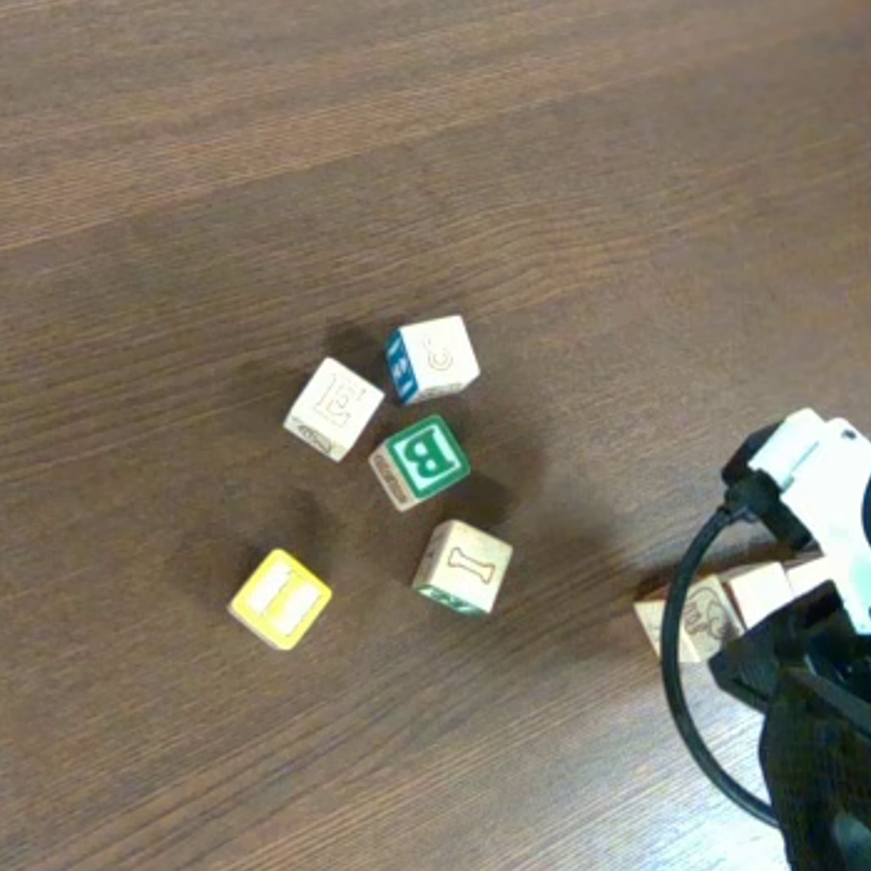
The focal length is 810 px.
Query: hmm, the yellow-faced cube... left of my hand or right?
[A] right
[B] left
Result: B
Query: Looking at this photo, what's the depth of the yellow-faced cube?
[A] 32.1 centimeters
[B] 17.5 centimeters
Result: A
